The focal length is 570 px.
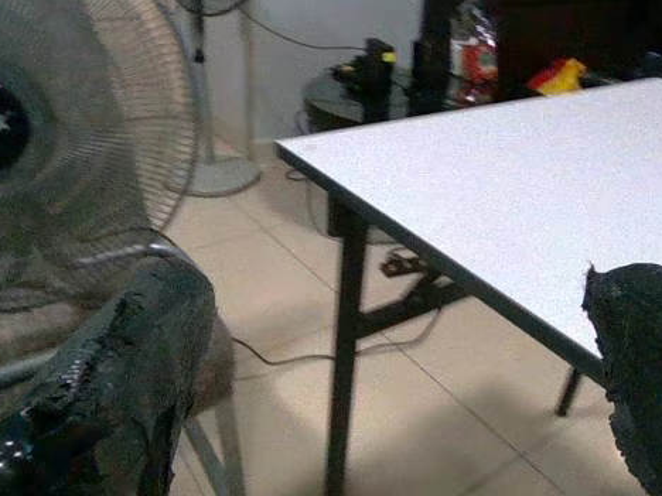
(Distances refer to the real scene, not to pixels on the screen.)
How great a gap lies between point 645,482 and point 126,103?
2.202ft

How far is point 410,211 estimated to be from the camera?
1.510 feet

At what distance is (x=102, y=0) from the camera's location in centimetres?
60.7

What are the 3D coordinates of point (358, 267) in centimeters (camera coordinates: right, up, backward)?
(3.1, -2.2, -63.5)

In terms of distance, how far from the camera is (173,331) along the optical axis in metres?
0.083

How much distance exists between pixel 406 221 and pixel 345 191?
8.0 cm

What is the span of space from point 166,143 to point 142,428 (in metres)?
0.672

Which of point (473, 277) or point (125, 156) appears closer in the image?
point (473, 277)

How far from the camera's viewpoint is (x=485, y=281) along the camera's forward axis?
0.366 m

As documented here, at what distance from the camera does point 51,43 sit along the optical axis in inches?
23.62

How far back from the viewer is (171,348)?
0.271 ft

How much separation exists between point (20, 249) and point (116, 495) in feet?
2.340

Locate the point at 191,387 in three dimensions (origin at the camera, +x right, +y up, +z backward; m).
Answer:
(-0.023, -0.023, -0.096)

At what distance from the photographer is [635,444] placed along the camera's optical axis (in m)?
0.084

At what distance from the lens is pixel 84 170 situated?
66.9cm

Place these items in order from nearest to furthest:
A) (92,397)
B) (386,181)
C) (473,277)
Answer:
(92,397), (473,277), (386,181)

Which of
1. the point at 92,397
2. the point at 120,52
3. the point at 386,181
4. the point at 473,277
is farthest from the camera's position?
the point at 120,52

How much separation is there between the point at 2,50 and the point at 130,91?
12.6 centimetres

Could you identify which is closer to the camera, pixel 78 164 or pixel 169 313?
pixel 169 313

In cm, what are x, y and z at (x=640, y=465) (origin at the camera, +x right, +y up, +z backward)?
(4.6, -3.3, -8.3)

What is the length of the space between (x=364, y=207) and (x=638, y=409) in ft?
1.327

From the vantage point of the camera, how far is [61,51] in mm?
606

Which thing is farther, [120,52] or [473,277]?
[120,52]
